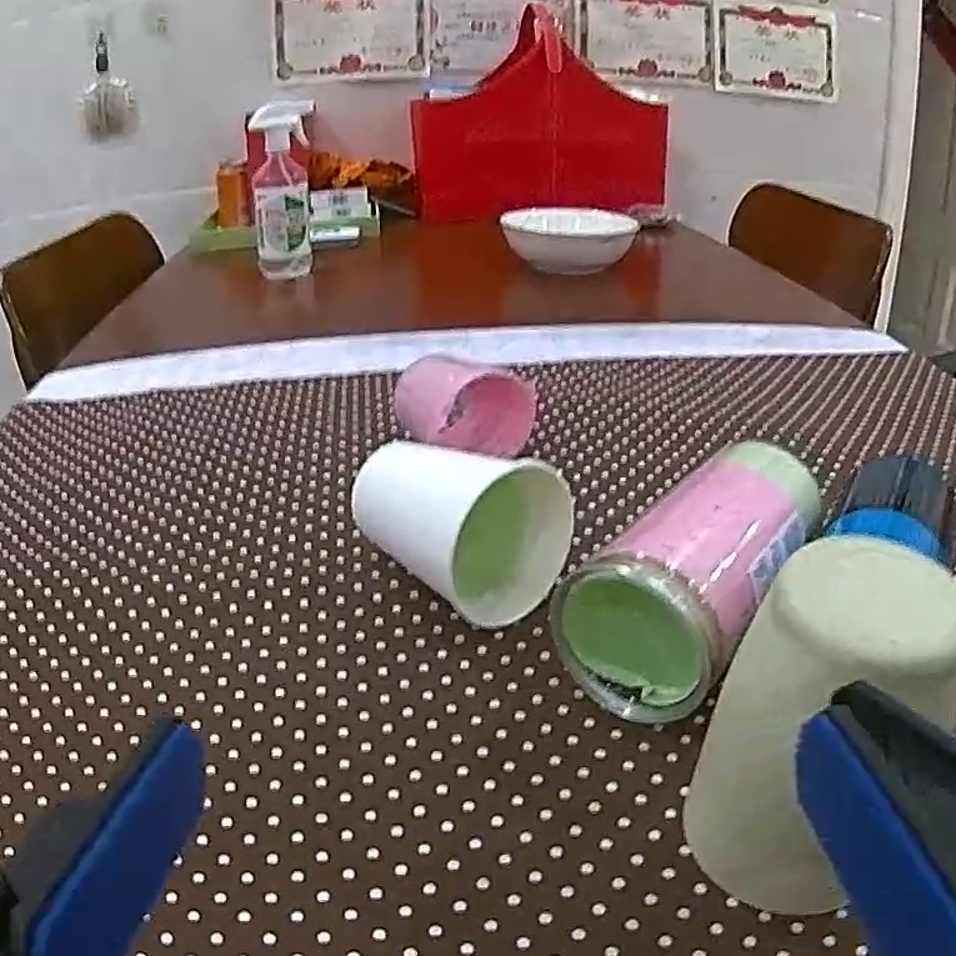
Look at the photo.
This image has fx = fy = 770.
The answer for where the white bowl seen at x=555, y=239 is vertically in the image relative to the pink-green canister seen at x=652, y=617 is up.
the on-screen vertical direction for getting the pink-green canister seen at x=652, y=617 to the small pink cup seen at x=451, y=403 is up
If the robot picked up the small pink cup seen at x=451, y=403, it would carry it to the pink-green canister seen at x=652, y=617 by moving it to the right in the frame.
The translation of the white cup seen at x=486, y=526 that puts it where the small pink cup seen at x=451, y=403 is, in camera coordinates, is 0.021 m to the left, 0.067 m up and 0.096 m forward.
toward the white bowl seen at x=555, y=239, the camera-relative depth direction for the small pink cup seen at x=451, y=403: farther
Pushing the white bowl seen at x=555, y=239 to the pink-green canister seen at x=652, y=617 moves it, in depth from the camera, closer
